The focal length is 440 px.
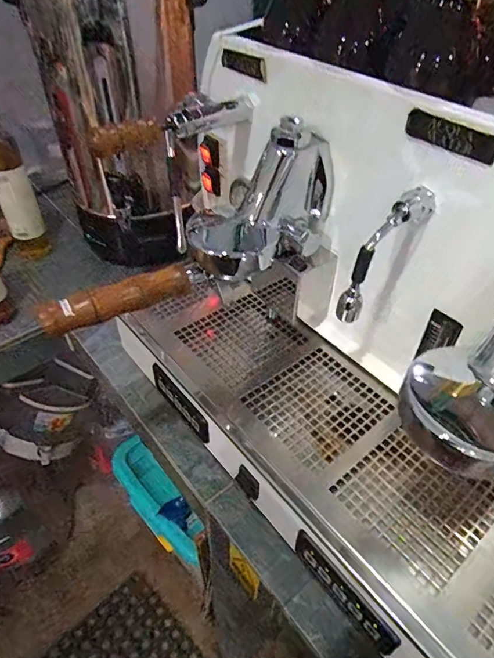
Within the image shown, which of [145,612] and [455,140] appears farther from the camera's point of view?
[145,612]

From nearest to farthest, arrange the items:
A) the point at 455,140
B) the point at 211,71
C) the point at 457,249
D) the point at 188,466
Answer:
1. the point at 455,140
2. the point at 457,249
3. the point at 211,71
4. the point at 188,466

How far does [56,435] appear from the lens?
1.264 m

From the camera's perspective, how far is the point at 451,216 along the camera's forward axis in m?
0.362

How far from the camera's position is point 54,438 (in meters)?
1.262

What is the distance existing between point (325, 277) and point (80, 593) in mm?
1435

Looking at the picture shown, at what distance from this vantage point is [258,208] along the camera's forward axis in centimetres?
44.8

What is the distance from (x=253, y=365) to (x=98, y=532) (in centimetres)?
116.5

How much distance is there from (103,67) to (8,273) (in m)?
0.458

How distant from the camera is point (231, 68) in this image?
1.649ft

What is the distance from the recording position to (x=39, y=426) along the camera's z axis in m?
1.241

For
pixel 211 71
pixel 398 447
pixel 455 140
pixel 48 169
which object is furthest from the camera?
pixel 48 169

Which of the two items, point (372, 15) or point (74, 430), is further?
point (74, 430)

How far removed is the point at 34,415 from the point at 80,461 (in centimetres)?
24.1

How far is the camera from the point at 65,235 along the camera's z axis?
3.173 feet

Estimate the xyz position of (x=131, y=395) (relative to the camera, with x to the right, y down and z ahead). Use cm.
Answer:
(-18.3, 10.6, 70.5)

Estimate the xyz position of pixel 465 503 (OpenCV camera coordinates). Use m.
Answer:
(0.206, 0.164, 0.405)

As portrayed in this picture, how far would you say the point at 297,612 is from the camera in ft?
1.604

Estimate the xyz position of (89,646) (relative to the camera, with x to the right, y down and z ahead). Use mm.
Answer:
(-444, 898, 1256)

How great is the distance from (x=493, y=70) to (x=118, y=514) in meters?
1.525

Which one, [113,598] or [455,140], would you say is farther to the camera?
[113,598]

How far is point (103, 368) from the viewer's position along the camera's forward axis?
0.739 metres

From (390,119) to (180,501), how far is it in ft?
3.332
